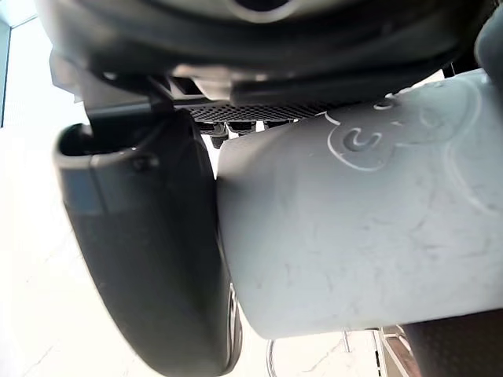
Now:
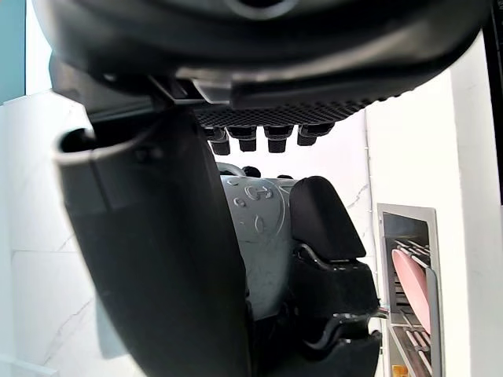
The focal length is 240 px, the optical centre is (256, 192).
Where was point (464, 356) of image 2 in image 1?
hidden
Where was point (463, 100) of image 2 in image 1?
hidden
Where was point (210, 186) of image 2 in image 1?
on the gripper
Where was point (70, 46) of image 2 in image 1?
on the gripper
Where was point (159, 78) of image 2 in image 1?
on the gripper
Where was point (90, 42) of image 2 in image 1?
on the gripper
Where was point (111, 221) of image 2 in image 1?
on the gripper
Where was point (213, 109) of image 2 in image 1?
on the gripper
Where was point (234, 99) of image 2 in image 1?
on the gripper
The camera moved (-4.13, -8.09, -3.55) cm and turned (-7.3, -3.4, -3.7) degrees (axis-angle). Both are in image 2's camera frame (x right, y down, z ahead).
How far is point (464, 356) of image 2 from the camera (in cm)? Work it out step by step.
In image 1: hidden, so can't triangulate
Depth by eye: about 29.7 cm
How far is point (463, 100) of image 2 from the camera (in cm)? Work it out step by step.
In image 1: hidden, so can't triangulate
Depth by eye: about 30.3 cm
